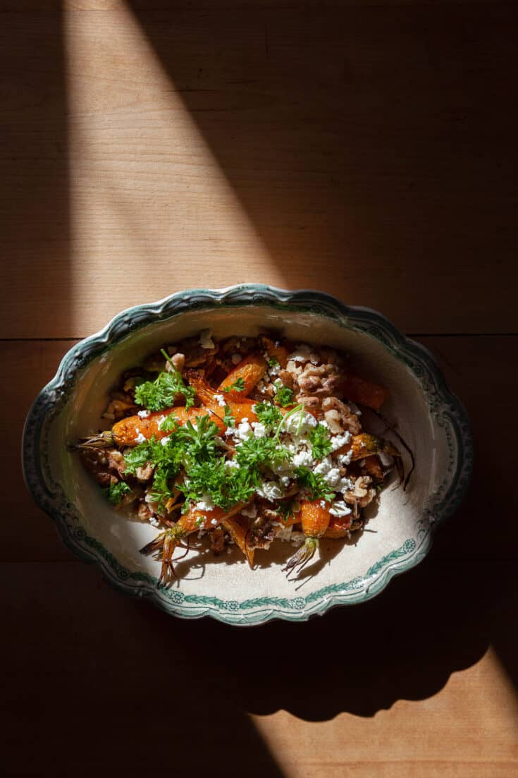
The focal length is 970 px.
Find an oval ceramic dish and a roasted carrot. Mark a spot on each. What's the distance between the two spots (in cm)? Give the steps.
Oval ceramic dish: at (225, 571), depth ≈ 56.2 cm
Roasted carrot: at (153, 424), depth ≈ 54.6 cm
Offset in the image plane ≈ 9.5 cm
Depth offset = 56.2 - 54.6 = 1.6 cm
Total distance = sqrt(offset in the image plane^2 + depth offset^2) = sqrt(9.5^2 + 1.6^2) = 9.6 cm
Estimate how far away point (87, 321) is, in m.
0.592
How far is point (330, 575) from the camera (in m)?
0.558
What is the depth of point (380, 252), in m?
0.597
